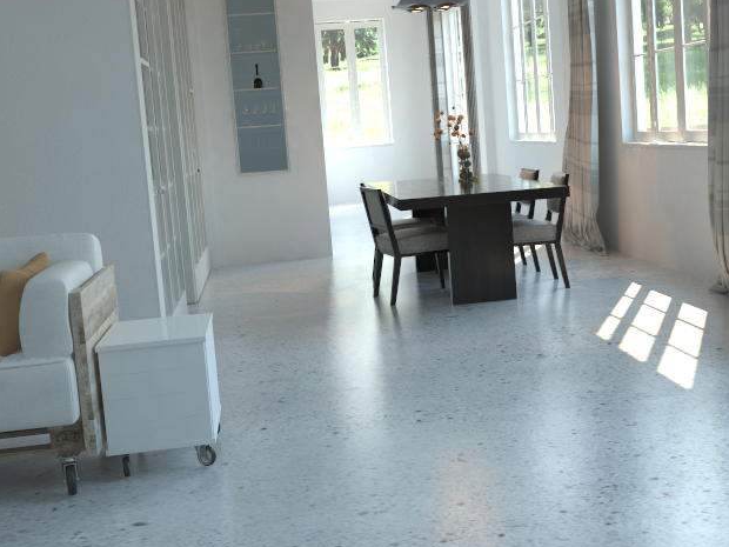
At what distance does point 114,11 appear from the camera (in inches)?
200

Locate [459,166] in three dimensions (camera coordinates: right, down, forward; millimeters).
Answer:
(718, -812, 7860)

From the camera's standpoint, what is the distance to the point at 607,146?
8679 millimetres

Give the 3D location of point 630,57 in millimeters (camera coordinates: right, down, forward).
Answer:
(2140, -1740, 8196)

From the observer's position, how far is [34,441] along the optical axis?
175 inches

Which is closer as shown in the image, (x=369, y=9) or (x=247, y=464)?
(x=247, y=464)

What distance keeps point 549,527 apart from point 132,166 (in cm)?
300

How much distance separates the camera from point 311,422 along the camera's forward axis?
4343 millimetres

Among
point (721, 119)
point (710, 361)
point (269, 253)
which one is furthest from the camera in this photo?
point (269, 253)

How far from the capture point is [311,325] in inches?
256

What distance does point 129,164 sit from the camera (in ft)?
17.0

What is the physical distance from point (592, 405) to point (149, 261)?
2.31m

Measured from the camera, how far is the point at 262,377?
5229mm

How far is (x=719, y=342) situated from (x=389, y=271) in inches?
152

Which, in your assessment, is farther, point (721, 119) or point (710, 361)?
point (721, 119)

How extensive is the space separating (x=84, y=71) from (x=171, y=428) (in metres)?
2.10

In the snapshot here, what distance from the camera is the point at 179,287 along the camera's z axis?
21.5 ft

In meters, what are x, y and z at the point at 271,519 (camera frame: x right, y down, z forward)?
(-0.29, 0.76, 3.31)

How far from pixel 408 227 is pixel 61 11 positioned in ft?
11.0

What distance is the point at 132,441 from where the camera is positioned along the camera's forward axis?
381 cm

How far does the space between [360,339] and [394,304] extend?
3.44ft

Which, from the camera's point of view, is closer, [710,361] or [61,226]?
[710,361]

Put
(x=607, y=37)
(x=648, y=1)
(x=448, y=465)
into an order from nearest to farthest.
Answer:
(x=448, y=465)
(x=648, y=1)
(x=607, y=37)
